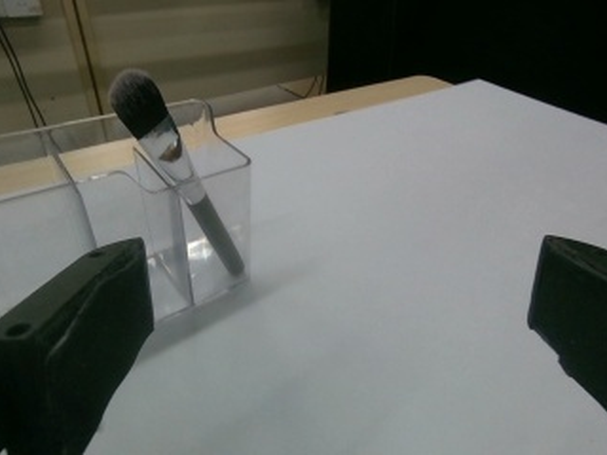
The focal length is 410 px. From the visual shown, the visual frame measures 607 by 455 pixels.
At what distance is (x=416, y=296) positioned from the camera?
0.27 metres

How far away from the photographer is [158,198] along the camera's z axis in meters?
0.19

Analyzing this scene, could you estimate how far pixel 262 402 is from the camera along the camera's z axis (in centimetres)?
20.1

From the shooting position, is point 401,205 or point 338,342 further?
point 401,205

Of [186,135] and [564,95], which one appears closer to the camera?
[186,135]

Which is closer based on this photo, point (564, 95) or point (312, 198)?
point (312, 198)

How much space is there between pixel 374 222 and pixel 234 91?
1.51 meters

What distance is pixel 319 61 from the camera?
1.91 m

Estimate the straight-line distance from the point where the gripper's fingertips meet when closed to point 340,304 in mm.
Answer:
148

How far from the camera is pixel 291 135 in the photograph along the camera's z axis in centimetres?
43.8

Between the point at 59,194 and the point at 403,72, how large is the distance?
1490mm

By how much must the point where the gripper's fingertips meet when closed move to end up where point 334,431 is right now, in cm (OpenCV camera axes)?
(0.6, 8.8, 7.9)

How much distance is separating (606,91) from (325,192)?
0.92m

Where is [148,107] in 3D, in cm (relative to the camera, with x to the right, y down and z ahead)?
(-6.3, -4.9, 16.6)

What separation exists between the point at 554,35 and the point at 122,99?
3.778 feet

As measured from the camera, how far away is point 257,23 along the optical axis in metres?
1.60

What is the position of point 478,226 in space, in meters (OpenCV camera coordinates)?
(0.141, -0.001, 0.332)

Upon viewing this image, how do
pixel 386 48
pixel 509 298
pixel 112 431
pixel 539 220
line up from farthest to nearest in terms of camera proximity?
1. pixel 386 48
2. pixel 539 220
3. pixel 509 298
4. pixel 112 431

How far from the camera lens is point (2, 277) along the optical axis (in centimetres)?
16.4

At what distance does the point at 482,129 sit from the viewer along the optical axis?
488 millimetres

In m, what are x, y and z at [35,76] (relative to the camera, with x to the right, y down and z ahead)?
(-0.784, -0.441, 1.186)

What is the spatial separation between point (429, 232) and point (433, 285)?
0.06m

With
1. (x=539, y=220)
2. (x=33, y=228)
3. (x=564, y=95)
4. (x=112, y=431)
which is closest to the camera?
(x=33, y=228)

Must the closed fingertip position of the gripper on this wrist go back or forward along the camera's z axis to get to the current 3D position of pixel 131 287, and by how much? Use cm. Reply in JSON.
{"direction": "back", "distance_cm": 3.6}

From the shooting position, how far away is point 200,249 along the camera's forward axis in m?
0.22

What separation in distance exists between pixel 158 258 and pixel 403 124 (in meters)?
0.36

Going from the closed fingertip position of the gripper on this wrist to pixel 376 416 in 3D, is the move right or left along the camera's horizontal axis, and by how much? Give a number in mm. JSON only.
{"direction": "right", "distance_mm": 27}
